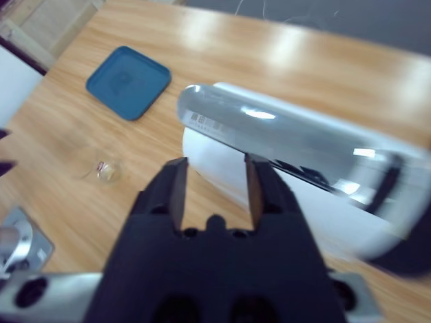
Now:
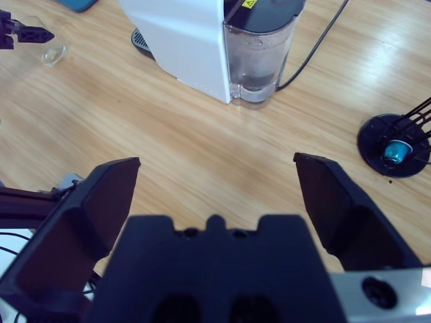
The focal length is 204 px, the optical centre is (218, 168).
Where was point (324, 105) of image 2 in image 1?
out of view
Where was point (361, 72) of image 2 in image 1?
out of view
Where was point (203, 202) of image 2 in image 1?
out of view
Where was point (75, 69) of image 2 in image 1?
[133, 192]
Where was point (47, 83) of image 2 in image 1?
[104, 207]
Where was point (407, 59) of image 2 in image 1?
out of view
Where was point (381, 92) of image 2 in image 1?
out of view
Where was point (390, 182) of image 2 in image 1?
out of view
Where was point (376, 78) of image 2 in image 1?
out of view
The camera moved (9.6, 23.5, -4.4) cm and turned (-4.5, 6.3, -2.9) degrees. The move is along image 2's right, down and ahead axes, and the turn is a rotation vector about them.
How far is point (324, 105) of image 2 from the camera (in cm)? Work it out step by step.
Same point in image 1: out of view, so can't triangulate
Depth ≈ 37.0 cm
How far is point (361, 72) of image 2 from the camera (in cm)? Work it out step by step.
Same point in image 1: out of view, so can't triangulate
Depth ≈ 37.7 cm
